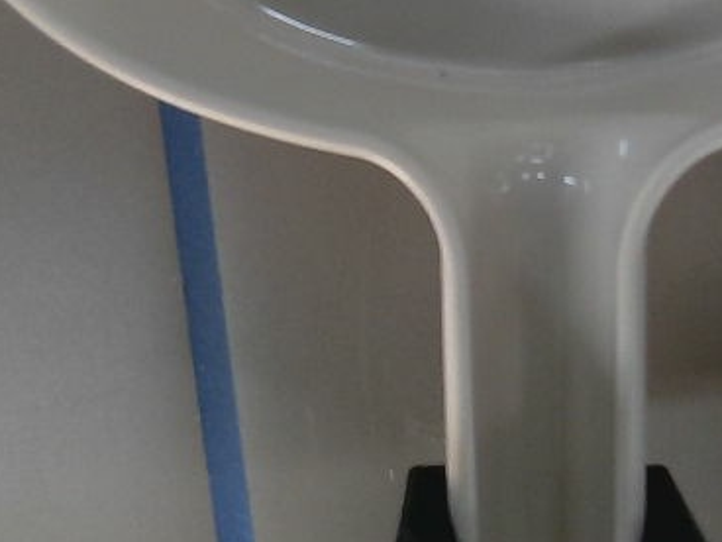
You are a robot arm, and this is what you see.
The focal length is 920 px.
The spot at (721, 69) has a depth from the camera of 17 cm.
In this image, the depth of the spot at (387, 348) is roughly 22 cm.
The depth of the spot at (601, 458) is 14 cm.
